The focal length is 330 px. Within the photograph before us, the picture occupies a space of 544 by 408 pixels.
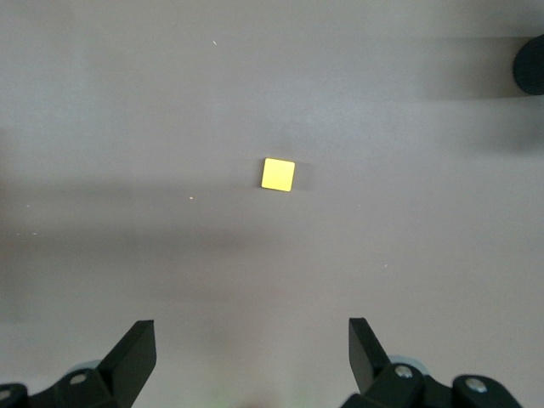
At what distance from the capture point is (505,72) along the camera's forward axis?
0.56 meters

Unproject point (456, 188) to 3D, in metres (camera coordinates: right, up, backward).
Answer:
(0.333, 0.031, -0.598)

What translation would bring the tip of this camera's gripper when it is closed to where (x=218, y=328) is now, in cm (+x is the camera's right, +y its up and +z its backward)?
(-10.2, -18.9, -49.8)

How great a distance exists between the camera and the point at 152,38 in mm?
562

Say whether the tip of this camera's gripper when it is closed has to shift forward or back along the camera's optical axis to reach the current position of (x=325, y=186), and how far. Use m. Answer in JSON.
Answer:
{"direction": "forward", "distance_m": 0.440}

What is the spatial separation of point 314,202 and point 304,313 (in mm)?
223

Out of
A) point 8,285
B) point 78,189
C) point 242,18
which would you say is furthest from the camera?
point 8,285

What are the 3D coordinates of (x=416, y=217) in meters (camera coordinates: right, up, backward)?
(0.266, -0.022, -0.610)

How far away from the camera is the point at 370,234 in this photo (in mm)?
618

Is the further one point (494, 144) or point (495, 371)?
point (495, 371)

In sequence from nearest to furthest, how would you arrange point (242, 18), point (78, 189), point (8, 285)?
point (242, 18)
point (78, 189)
point (8, 285)

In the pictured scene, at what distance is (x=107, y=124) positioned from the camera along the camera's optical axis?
0.59 meters

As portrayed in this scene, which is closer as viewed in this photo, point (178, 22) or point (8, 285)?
point (178, 22)

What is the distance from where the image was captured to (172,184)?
0.61m

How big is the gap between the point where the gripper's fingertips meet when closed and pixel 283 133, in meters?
0.46

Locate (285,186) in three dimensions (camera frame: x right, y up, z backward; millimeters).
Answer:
(19, 32, -555)

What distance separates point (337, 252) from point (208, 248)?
0.803 ft

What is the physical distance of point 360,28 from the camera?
1.811 ft

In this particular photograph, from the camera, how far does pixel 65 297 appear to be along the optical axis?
656 mm

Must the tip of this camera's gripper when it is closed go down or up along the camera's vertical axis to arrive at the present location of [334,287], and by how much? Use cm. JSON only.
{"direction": "down", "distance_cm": 10.0}

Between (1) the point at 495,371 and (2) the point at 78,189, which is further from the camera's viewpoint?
(1) the point at 495,371

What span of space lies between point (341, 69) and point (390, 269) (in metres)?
0.38

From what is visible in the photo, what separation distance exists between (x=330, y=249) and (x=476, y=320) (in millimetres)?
328

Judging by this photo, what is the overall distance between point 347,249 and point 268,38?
0.40 meters

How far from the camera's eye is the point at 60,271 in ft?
2.12

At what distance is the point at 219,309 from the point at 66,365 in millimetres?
355

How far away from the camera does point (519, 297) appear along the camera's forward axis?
2.082ft
